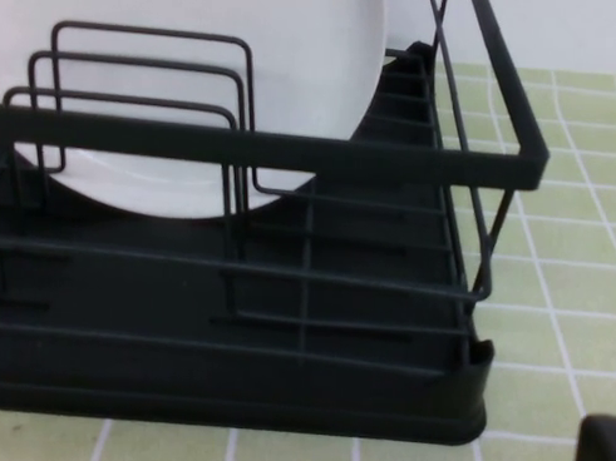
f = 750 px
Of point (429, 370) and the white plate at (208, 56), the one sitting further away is the white plate at (208, 56).
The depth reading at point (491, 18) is 34.8 cm.
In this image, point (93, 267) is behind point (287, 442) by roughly 4.9 cm.
